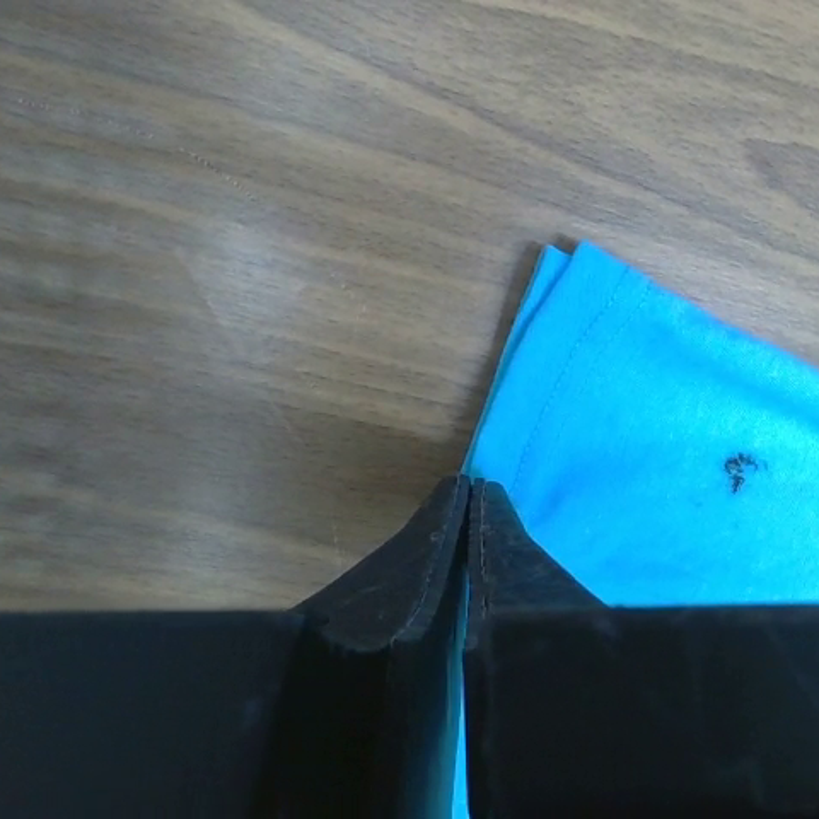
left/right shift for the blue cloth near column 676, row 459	51 mm right.
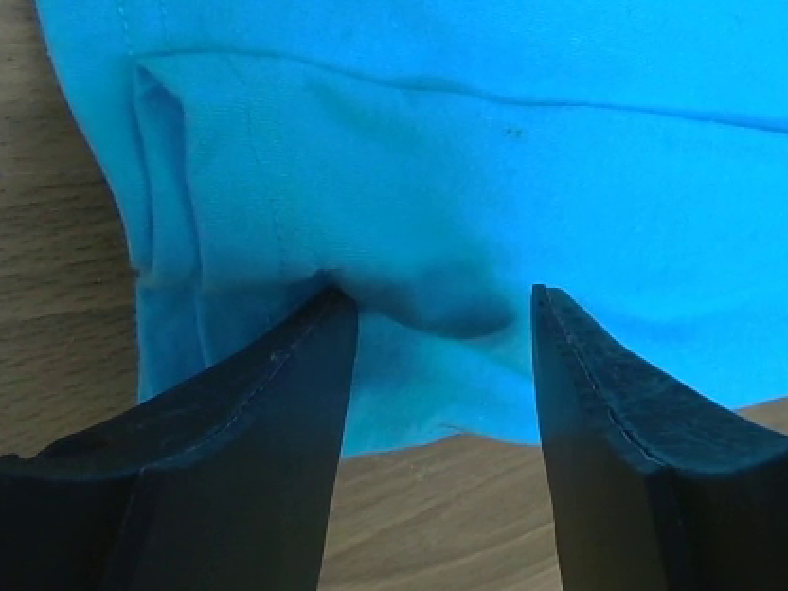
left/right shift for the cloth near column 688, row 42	57 mm right.
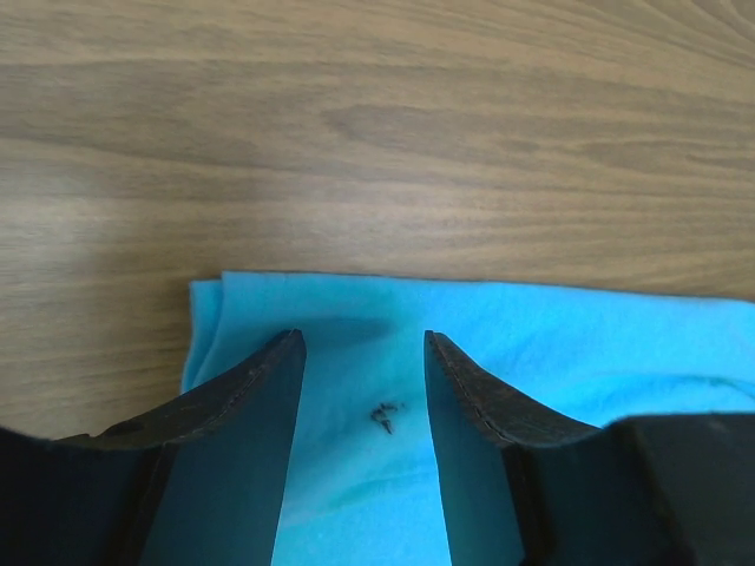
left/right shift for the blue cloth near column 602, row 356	107 mm right.
